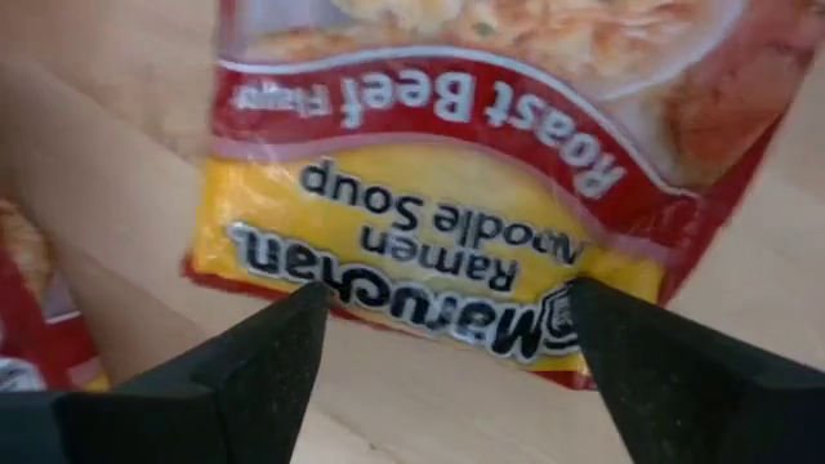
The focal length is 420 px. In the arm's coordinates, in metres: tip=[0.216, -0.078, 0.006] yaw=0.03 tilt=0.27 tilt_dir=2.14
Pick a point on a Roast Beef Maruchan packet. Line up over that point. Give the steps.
Roast Beef Maruchan packet: at (476, 193)
Spot straight below the gripper: (454, 302)
Gap right in the picture ≈ 0.005 m
Gap up in the picture ≈ 0.029 m
Picture right, in the arm's axes = (cos(yaw), sin(yaw)) = (cos(0.03), sin(0.03)) = (1.000, 0.030)
Picture up, in the arm's axes = (-sin(yaw), cos(yaw)) = (-0.030, 1.000)
Move = gap right · picture right + gap up · picture up = 0.005 · (1.000, 0.030) + 0.029 · (-0.030, 1.000) = (0.004, 0.029) m
New position = tip + move = (0.216, -0.078) + (0.004, 0.029) = (0.220, -0.049) m
Length of the move = √(0.004² + 0.029²) = 0.029 m
Lined up before moving (within 0.02 m)? 0.029 ≥ 0.02, so no
